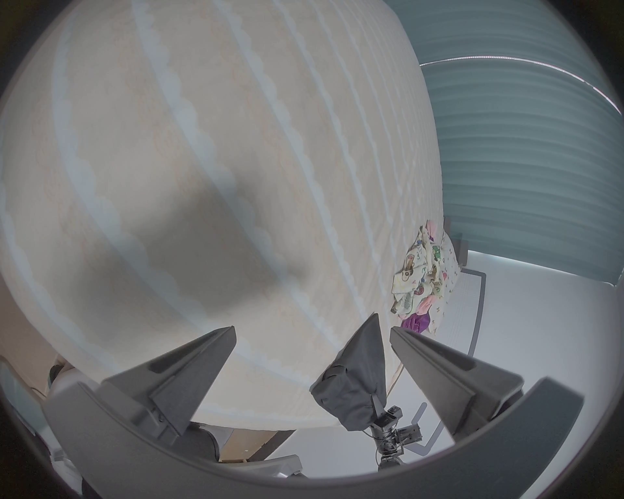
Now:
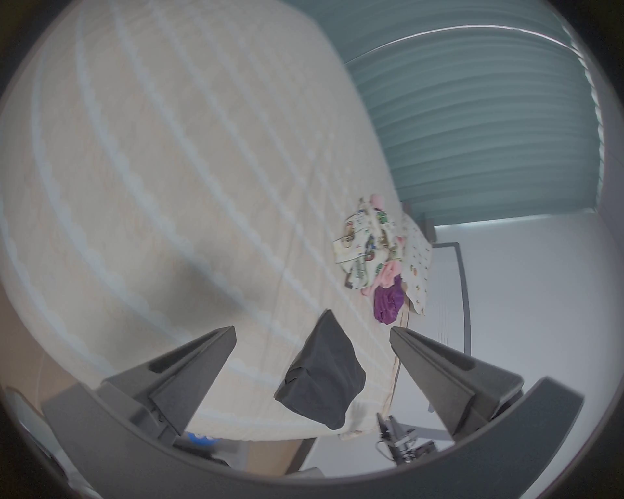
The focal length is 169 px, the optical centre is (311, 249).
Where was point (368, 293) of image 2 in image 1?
[403, 317]
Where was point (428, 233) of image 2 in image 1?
[460, 255]
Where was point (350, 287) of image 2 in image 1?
[394, 312]
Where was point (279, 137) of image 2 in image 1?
[384, 174]
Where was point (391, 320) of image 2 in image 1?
hidden
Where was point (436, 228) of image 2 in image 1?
[469, 252]
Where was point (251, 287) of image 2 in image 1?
[339, 325]
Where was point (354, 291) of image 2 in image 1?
[395, 315]
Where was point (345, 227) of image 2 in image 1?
[406, 260]
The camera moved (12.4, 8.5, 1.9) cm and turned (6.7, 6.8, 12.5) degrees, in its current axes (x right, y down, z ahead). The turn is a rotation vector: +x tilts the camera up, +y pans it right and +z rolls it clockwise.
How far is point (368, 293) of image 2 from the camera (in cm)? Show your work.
Same point in image 1: (403, 317)
Lens distortion: too large to triangulate
Depth by eye ≈ 48.7 cm
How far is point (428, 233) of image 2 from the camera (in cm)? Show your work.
Same point in image 1: (460, 255)
Lens distortion: too large to triangulate
Depth by eye ≈ 139.4 cm
